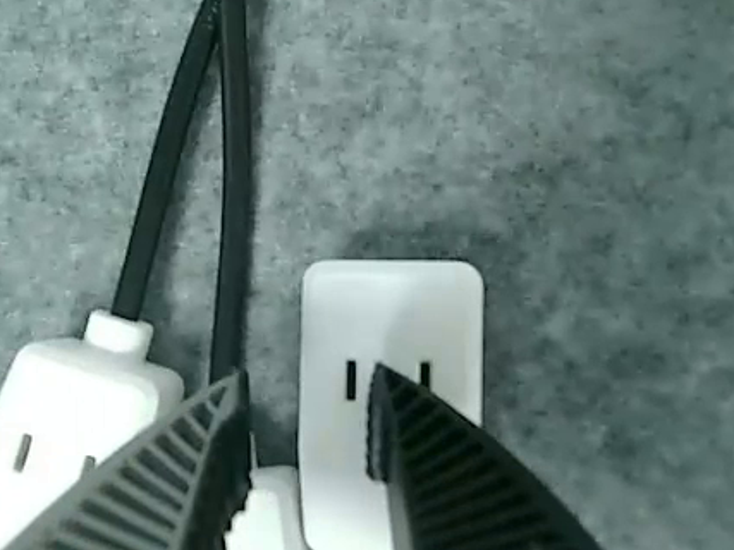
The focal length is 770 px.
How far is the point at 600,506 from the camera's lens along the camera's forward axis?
5.86 inches

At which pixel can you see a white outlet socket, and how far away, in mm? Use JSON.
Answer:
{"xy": [392, 341], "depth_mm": 139}

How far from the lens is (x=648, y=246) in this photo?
0.473ft

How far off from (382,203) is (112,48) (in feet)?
0.217

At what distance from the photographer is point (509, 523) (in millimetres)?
93

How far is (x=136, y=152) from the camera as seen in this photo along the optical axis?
15.8 centimetres

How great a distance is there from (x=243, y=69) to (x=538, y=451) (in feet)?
0.303

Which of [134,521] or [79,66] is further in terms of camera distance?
[79,66]

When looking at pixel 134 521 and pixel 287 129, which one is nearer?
pixel 134 521

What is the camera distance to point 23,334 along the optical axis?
0.161m

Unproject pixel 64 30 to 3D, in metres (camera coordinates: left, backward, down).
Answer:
(0.064, -0.160, -0.052)

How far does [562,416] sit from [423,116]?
0.204 ft

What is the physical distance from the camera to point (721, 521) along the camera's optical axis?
0.147m

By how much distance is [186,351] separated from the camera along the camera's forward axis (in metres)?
0.154

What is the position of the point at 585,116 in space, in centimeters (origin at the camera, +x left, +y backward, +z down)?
(-4.0, -14.4, -2.9)

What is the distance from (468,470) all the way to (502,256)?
0.053 meters

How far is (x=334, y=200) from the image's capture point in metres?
0.149
